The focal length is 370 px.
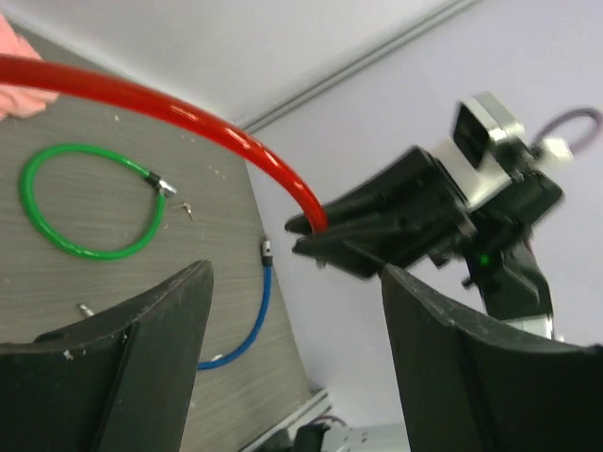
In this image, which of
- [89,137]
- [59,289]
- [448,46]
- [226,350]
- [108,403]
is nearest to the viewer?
[108,403]

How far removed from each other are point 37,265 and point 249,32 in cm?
57.1

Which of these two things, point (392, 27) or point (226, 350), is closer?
point (226, 350)

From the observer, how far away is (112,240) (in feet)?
1.80

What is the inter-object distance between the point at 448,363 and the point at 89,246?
0.54 metres

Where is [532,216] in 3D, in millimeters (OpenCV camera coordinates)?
(202, -10, 320)

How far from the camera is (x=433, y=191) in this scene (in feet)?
0.88

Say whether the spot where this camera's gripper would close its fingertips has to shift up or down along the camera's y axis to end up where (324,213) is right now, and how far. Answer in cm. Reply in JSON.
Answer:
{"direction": "up", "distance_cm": 2.7}

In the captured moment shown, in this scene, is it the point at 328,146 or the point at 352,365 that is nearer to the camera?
the point at 352,365

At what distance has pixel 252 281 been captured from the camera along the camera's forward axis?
0.83 meters

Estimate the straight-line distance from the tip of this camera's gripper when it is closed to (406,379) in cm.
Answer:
5.8

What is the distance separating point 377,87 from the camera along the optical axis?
2.984ft

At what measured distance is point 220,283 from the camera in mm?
728

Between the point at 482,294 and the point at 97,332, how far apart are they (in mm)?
351

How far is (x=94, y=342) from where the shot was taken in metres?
0.07

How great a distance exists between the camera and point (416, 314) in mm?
106

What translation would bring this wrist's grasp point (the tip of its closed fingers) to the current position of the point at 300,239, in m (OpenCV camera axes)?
(0.001, -0.008, 0.117)

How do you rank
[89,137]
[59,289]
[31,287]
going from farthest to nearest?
[89,137] > [59,289] > [31,287]

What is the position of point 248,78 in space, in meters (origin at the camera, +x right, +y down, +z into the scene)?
(-0.126, -0.352, 0.871)

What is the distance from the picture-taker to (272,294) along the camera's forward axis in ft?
2.88

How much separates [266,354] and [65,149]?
20.50 inches

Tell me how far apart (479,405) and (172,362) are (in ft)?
0.25

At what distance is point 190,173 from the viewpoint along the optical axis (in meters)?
0.78

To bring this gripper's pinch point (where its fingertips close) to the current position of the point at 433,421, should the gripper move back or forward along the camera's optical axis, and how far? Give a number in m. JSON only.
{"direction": "back", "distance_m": 0.058}

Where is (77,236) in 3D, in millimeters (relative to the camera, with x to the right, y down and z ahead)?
(-308, 13, 505)

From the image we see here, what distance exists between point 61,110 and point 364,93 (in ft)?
2.15

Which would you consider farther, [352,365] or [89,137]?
[352,365]
